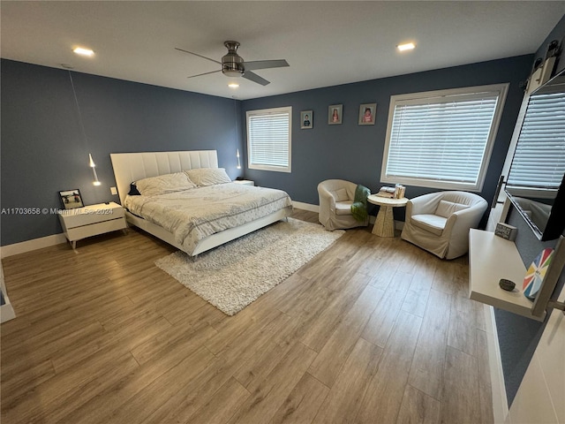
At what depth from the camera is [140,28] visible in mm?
2008

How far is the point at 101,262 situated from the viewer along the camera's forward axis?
110 inches

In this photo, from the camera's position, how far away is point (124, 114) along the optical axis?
367 centimetres

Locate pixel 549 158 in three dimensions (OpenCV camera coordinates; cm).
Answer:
(139, -28, 115)

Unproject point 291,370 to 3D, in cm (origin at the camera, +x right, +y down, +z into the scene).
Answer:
(6, 107, 150)

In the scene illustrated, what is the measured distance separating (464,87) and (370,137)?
1.34 meters

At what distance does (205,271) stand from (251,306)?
834 millimetres

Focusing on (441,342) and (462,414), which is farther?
(441,342)

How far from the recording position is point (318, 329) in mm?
1824

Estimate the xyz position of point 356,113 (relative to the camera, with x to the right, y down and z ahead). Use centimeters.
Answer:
(132, -176, 396)

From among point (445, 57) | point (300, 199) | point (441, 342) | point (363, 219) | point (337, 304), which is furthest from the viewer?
point (300, 199)

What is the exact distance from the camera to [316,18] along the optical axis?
185 cm

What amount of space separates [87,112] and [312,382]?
14.6 ft

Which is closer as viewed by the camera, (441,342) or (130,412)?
(130,412)

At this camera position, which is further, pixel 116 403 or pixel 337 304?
pixel 337 304

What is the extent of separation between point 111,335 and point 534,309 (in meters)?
2.58

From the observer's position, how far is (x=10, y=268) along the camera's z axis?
2.63m

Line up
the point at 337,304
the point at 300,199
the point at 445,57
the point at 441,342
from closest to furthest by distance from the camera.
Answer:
the point at 441,342 → the point at 337,304 → the point at 445,57 → the point at 300,199

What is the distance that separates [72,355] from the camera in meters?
1.59

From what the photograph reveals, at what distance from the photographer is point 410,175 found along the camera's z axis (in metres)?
3.69

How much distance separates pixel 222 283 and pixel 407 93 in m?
3.80

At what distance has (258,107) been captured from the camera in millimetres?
5230

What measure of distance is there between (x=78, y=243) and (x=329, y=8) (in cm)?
428
